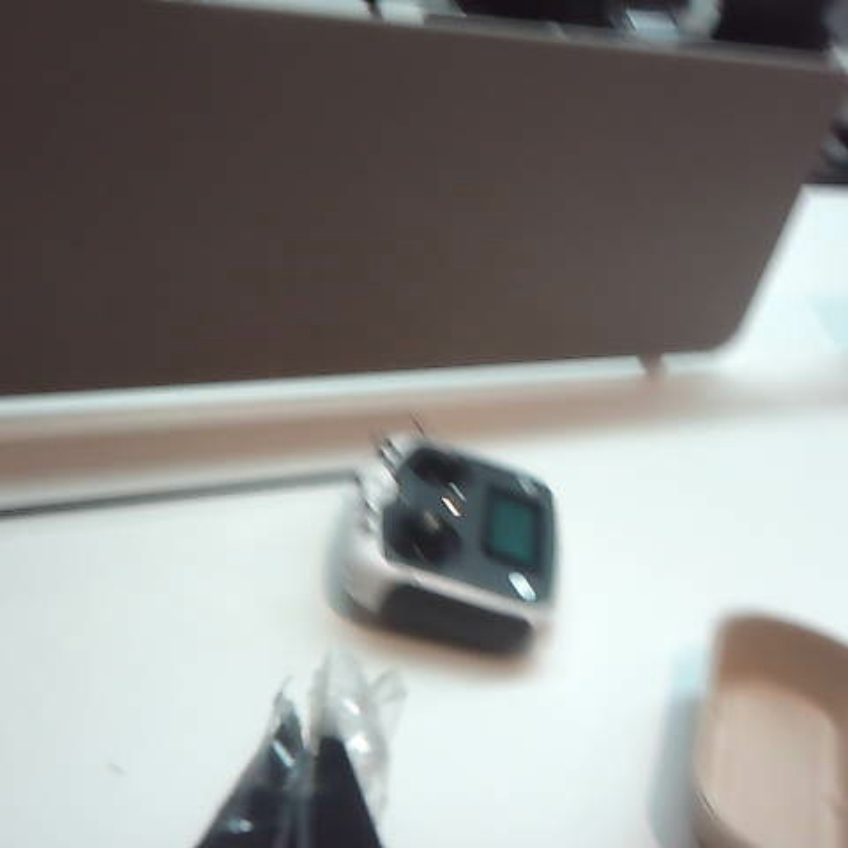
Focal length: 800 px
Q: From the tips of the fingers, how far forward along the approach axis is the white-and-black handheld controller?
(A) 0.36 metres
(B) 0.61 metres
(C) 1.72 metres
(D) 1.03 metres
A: A
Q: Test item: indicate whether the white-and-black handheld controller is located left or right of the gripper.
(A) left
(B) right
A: B
